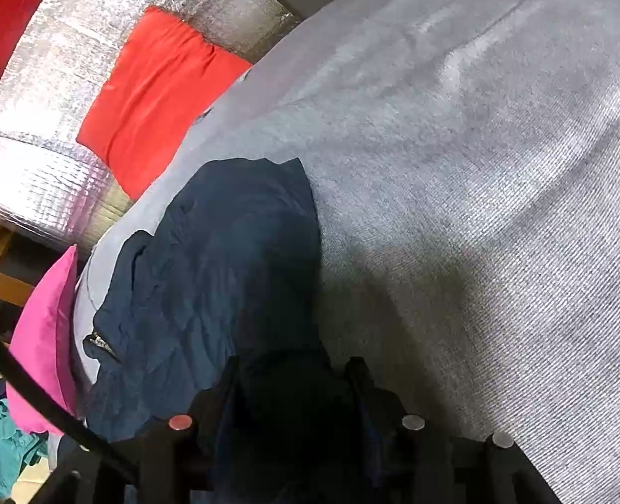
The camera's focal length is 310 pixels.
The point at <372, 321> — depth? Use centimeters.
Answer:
Approximately 12.3cm
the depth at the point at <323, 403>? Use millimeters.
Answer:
Approximately 104mm
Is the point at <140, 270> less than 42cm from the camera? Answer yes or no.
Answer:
Yes
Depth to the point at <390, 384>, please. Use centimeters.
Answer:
Approximately 10.6cm
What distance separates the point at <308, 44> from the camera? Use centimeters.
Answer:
Approximately 32.2cm
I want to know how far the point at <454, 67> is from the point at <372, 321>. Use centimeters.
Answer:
Approximately 15.7cm
